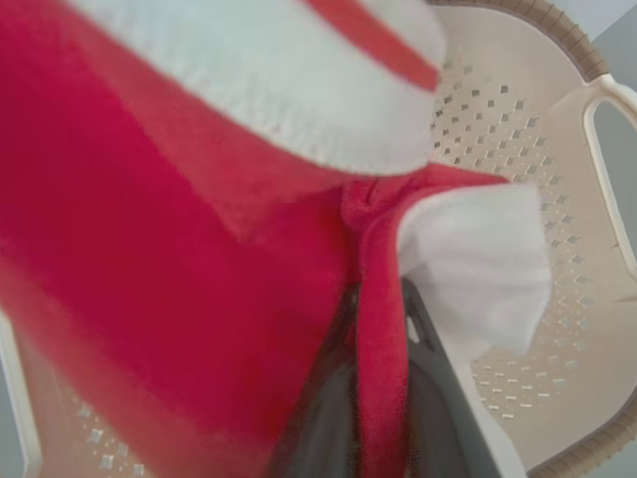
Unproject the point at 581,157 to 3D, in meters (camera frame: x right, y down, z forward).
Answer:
(0.130, -0.041, 0.179)

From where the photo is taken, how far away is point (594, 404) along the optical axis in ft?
0.53

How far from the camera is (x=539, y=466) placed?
15.9 cm

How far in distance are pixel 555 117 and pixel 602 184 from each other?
0.04 meters

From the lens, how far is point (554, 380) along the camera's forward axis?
0.18 meters

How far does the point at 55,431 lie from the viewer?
20.9cm

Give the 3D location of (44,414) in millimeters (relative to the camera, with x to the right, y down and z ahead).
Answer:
(-130, 84, 207)

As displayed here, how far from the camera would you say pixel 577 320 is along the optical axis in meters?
0.19

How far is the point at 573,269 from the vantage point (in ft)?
0.63

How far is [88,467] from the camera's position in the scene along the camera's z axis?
20.9 cm

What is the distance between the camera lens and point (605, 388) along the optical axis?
16.3 cm

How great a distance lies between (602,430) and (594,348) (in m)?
0.04

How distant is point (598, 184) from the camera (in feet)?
0.57

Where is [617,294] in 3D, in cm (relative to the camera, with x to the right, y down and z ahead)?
(14.3, 2.7, 17.1)
